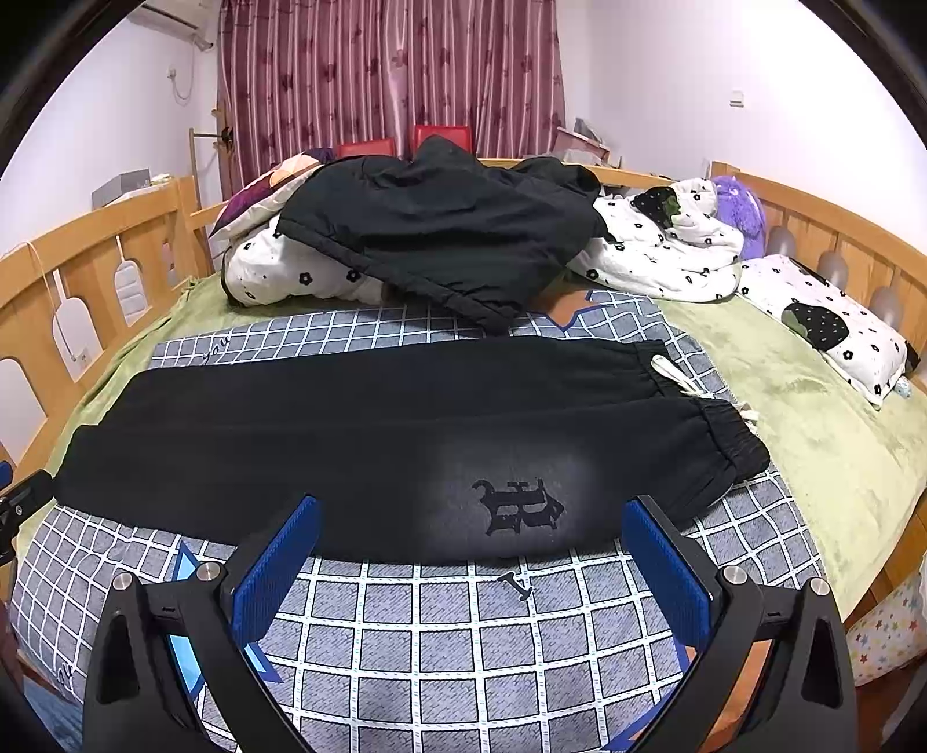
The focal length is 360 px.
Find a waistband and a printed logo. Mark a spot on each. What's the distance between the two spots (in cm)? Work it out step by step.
Waistband: at (730, 441), depth ~ 29.2 cm
Printed logo: at (519, 504), depth ~ 27.9 cm
Gap in the image plane ~ 23.0 cm
Depth gap = 29.2 - 27.9 = 1.3 cm
Total distance = sqrt(gap in the image plane**2 + depth gap**2) = sqrt(23.0**2 + 1.3**2) = 23.0 cm
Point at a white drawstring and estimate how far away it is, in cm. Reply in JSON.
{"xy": [675, 374], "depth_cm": 39.8}
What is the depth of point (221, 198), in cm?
176.5
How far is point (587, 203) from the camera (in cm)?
64.2
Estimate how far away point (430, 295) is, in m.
0.512
